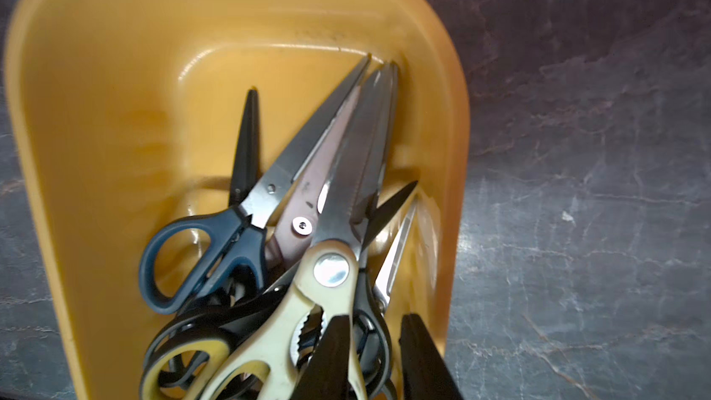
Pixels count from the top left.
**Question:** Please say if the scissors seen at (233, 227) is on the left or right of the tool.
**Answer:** Left

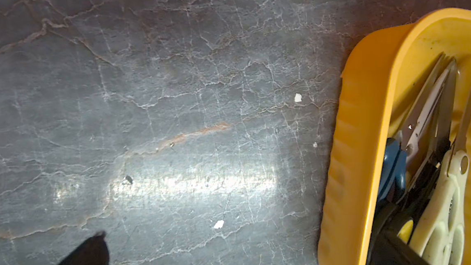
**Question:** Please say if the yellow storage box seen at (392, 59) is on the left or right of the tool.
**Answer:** Right

